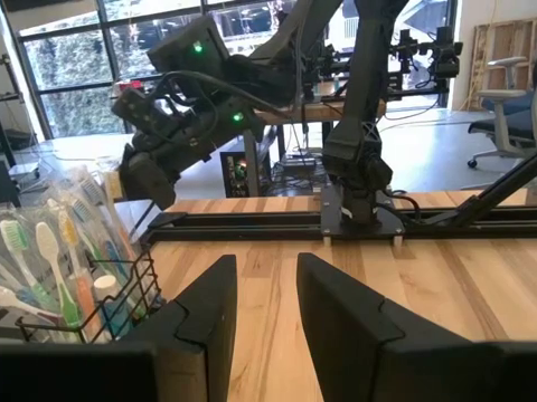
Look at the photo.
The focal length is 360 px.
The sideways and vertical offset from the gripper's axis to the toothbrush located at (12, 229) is 8.2 inches left and 2.9 inches down.
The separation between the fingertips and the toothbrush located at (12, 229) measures 11.5 inches.
